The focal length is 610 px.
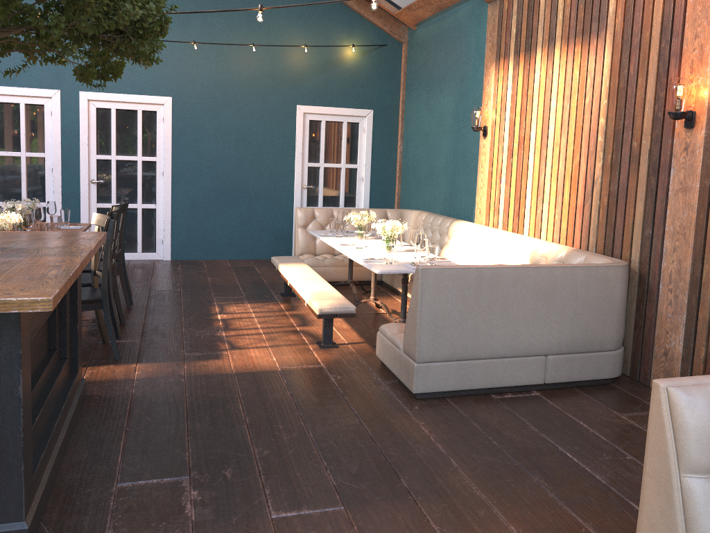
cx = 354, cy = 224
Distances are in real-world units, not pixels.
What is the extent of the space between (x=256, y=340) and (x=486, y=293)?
6.66 feet

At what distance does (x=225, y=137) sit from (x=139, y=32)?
17.8 ft

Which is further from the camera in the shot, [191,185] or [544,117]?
[191,185]

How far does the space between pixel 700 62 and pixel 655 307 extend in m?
1.65

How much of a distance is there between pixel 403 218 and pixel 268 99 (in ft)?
8.38

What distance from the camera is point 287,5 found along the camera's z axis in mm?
4080

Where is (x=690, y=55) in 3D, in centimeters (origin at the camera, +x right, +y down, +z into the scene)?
(218, -110, 399)

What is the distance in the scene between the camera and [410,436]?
3.39 meters

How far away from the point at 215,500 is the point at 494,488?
4.20ft

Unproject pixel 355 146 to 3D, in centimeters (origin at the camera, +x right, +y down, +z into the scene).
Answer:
(1, -117, 907)

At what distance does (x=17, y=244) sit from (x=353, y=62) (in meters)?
6.41

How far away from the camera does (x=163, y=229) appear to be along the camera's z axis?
8.40 metres

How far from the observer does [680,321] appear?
4.05 m

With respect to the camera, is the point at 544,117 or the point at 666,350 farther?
the point at 544,117

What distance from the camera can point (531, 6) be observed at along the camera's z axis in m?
5.75

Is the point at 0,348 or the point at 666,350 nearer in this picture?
the point at 0,348

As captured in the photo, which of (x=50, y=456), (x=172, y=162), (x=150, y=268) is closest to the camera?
(x=50, y=456)

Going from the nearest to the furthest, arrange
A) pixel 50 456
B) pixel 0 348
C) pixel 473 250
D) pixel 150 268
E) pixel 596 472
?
pixel 0 348
pixel 50 456
pixel 596 472
pixel 473 250
pixel 150 268

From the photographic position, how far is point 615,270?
420cm

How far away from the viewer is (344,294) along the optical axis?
679cm

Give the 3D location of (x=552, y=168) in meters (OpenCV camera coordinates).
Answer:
(1.75, -0.50, 5.43)

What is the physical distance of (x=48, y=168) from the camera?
26.0 ft

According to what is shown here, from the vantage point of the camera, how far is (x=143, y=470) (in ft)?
9.55
